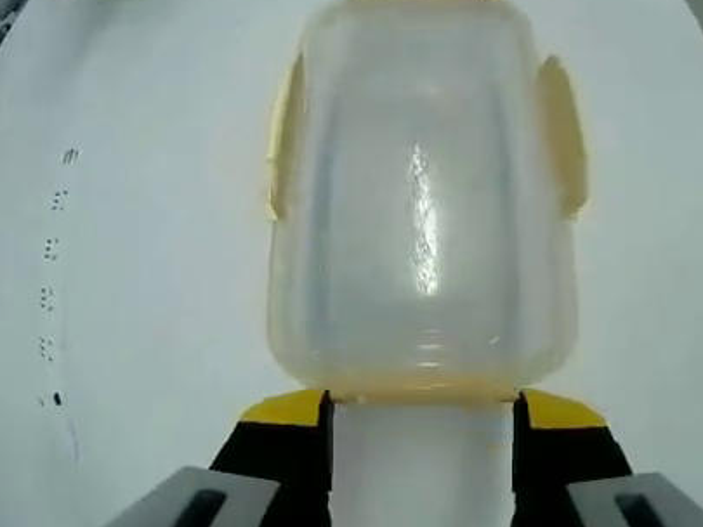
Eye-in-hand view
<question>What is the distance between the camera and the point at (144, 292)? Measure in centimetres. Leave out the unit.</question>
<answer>22.0</answer>
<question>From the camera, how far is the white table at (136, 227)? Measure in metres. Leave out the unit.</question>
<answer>0.229</answer>
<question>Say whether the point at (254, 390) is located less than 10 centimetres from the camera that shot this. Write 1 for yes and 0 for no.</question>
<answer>0</answer>
